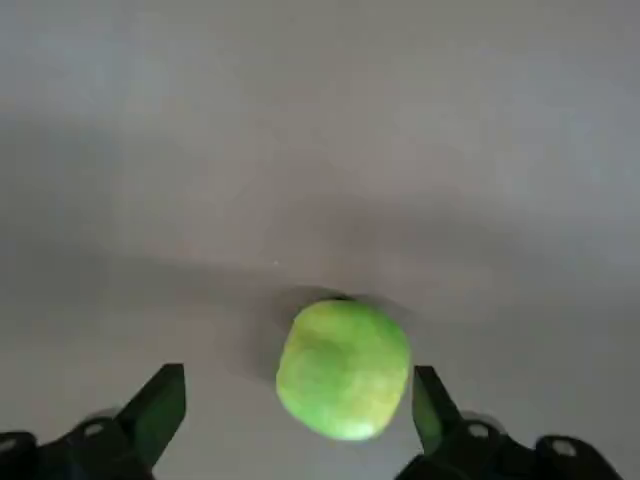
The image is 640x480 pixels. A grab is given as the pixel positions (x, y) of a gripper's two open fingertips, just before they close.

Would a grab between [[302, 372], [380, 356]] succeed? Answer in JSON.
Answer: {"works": false, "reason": "too_narrow"}

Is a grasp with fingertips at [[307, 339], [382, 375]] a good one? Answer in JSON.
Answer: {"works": false, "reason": "too_narrow"}

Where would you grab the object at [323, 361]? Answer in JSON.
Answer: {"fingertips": [[266, 378], [415, 349]]}

